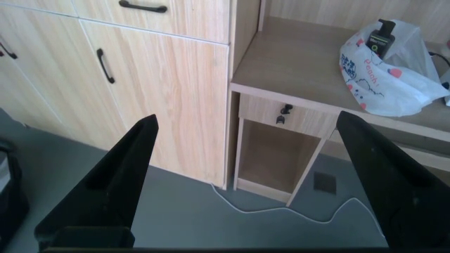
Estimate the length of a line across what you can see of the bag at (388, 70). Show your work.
True span ~ 23.1 cm
Opposite edges: (349, 89), (428, 52)
Span in the image = sqrt((428 - 349)**2 + (89 - 52)**2) = 87 px
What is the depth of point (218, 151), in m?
0.86
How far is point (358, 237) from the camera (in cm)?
101.2
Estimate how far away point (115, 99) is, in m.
0.82
